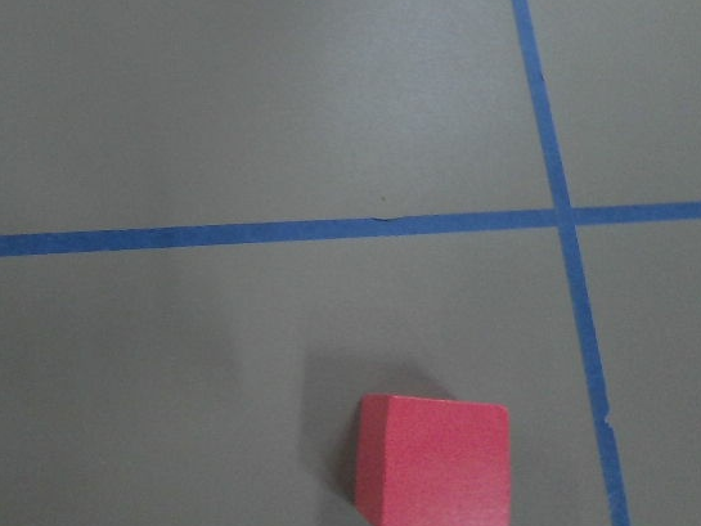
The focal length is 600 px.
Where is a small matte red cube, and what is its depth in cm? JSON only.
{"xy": [431, 457], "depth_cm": 22.7}
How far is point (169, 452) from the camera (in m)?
0.259
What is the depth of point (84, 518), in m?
0.249
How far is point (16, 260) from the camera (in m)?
0.271
